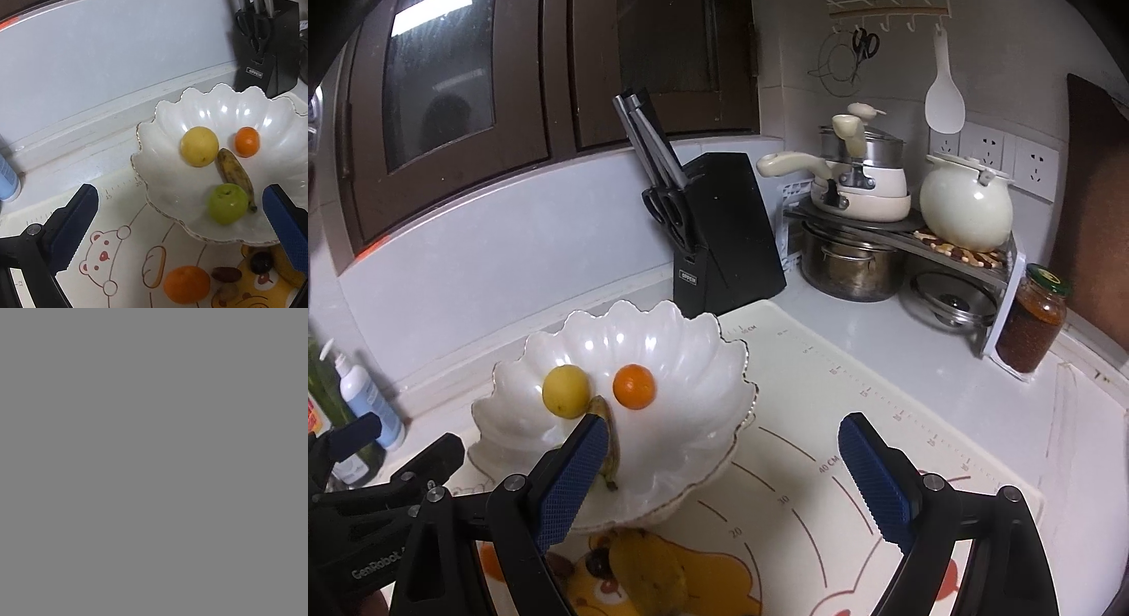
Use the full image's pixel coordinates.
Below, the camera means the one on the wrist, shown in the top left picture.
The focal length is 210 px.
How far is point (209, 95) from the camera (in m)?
0.369
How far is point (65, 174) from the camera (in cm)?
31.2
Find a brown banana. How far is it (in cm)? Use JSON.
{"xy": [236, 175], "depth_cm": 26.3}
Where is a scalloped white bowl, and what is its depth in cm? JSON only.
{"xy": [302, 134], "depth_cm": 30.3}
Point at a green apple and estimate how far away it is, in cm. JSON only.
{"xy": [228, 203], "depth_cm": 21.7}
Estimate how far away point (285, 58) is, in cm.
38.7
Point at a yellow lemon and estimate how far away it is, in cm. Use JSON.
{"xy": [199, 146], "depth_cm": 28.1}
